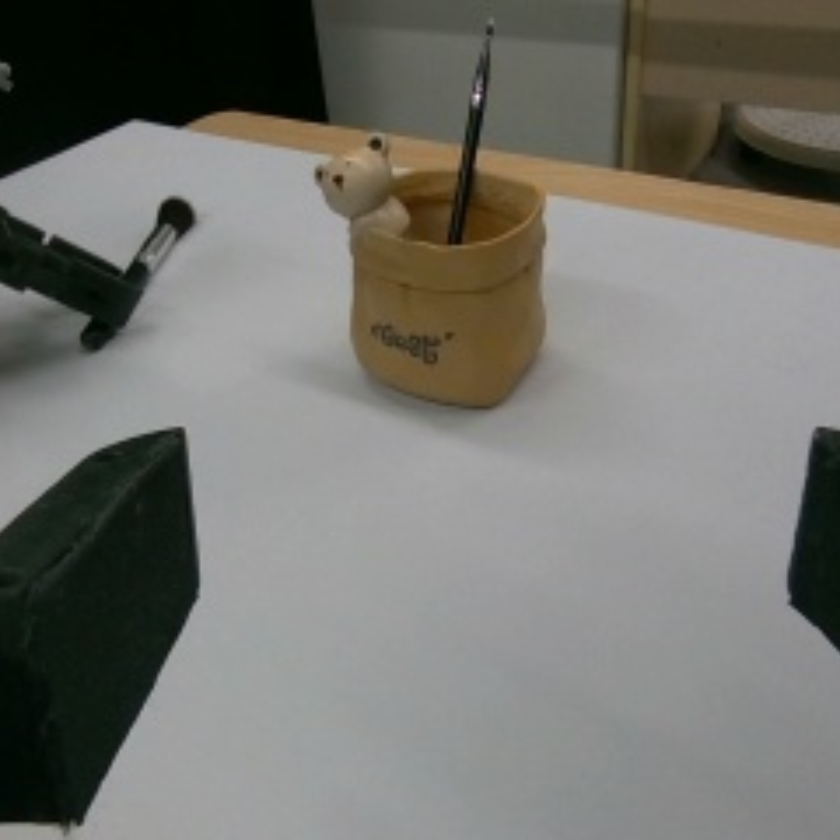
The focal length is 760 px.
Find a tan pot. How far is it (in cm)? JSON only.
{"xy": [449, 306], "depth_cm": 28.7}
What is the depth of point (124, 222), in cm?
50.7
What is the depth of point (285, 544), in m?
0.274
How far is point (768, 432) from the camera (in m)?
0.294
